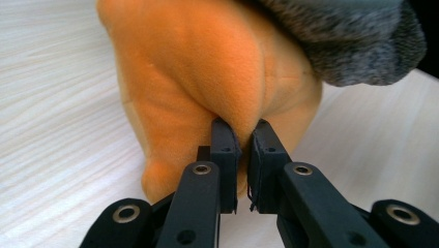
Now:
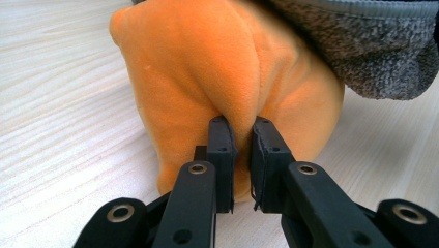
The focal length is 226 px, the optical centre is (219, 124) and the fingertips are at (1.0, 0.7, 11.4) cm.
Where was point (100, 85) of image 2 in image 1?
[85, 108]
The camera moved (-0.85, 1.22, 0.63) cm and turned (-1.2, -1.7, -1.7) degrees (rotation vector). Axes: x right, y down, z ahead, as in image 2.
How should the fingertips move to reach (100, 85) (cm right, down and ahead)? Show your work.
In image 1: (85, 108)
Lens distortion: small
Without the rotation = (85, 108) rotated by (1.2, 1.7, 1.7) degrees = (94, 100)
Parallax in y = 100 - 85 = 15 px
Pixels from centre = 100 - 124 = -24 px
Depth = (focal length · move down - pixels from centre · move ahead) / parallax = (226 · 1.22 - (-24) · 0.63) / 15 = (275.72 - (-15.12)) / 15 = 290.84 / 15 = 19.4 cm
Right of the camera = (x - centre x) · depth / focal length = (100 - 219) · 19.4 / 226 = -10.2 cm
Down from the camera = (y - centre y) · depth / focal length = (85 - 124) · 19.4 / 226 = -3.3 cm
Offset = (right, down, depth) - fingertips = (-10.2, -3.3, 19.4) - (1.0, 0.7, 11.4) = (-11.2, -4.0, 8.0) cm
Between the fingers? no
